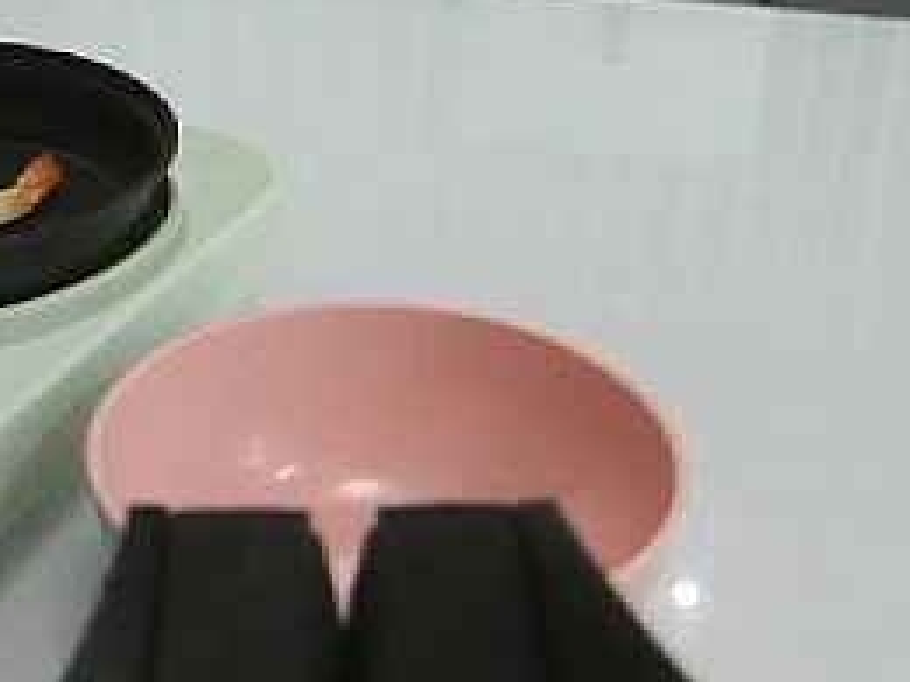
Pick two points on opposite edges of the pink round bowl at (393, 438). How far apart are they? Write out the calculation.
Physical size: about 13.1 cm
Edge pixels: (85, 458), (680, 458)
Size in the image = 680 - 85 = 595 px
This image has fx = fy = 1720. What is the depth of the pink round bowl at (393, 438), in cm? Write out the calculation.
Depth = focal length * physical size / size in the image = 1720 * 13.1 / 595 = 37.9 cm
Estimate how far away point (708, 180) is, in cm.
67.6
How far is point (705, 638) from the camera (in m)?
0.411
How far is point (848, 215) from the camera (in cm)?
64.7
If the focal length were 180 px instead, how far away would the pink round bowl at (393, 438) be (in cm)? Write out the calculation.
Depth = focal length * physical size / size in the image = 180 * 13.1 / 595 = 4.0 cm
